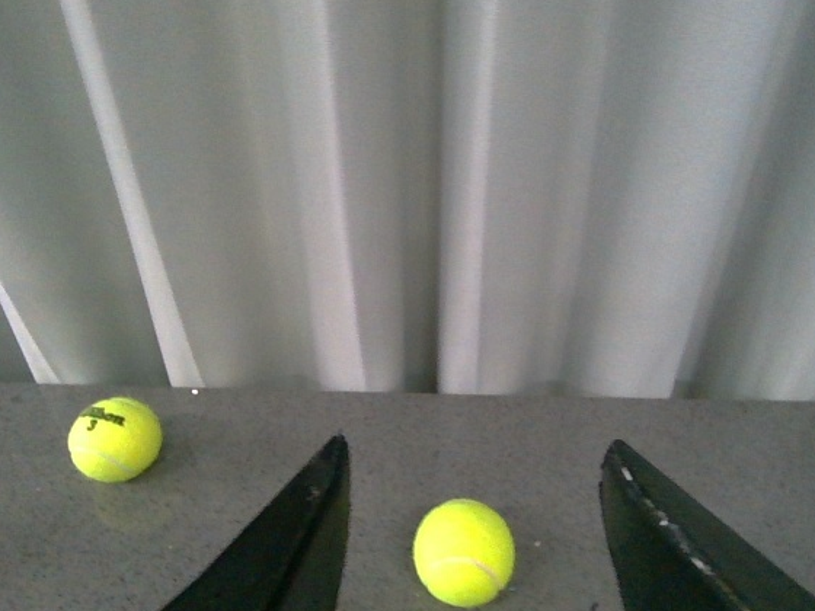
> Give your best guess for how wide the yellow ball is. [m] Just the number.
0.067
